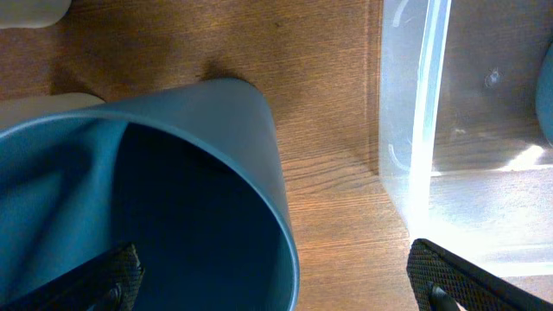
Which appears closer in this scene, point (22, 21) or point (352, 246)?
point (22, 21)

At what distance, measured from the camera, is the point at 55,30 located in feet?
0.679

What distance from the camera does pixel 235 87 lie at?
0.180 metres

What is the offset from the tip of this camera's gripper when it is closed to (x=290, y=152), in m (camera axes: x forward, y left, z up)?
(0.145, -0.012, 0.037)

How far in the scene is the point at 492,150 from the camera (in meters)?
0.235

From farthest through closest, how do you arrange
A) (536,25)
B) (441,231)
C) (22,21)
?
(441,231) → (536,25) → (22,21)

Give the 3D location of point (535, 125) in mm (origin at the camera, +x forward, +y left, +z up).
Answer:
(226, -210, 25)

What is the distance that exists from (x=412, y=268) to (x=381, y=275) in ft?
0.720

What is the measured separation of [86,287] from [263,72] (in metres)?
0.179

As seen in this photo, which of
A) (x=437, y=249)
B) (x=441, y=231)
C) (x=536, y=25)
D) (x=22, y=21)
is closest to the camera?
(x=437, y=249)

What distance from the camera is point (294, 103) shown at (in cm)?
22.5

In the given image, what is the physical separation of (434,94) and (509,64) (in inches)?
5.54

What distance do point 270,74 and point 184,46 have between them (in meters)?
0.068

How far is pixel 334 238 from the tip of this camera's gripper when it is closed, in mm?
190

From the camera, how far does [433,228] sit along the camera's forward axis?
0.869 feet

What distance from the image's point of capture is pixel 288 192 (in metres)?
0.252

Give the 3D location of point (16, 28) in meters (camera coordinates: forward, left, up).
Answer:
(0.207, 0.193, 0.095)

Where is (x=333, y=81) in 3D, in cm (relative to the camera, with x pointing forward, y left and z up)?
(21.9, -4.3, 5.8)

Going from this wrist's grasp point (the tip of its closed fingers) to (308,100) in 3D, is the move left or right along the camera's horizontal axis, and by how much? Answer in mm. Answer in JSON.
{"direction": "right", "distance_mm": 25}

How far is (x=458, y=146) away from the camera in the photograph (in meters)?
0.234

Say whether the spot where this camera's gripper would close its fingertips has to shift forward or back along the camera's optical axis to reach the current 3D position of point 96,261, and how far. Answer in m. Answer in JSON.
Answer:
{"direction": "back", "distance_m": 0.019}

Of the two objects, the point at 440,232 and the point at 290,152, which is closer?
the point at 290,152

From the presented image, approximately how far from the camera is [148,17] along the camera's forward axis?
20.3cm

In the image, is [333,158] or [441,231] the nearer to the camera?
[333,158]

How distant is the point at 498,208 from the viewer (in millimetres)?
256

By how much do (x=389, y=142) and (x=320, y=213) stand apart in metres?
0.088

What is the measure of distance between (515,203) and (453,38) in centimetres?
16.4
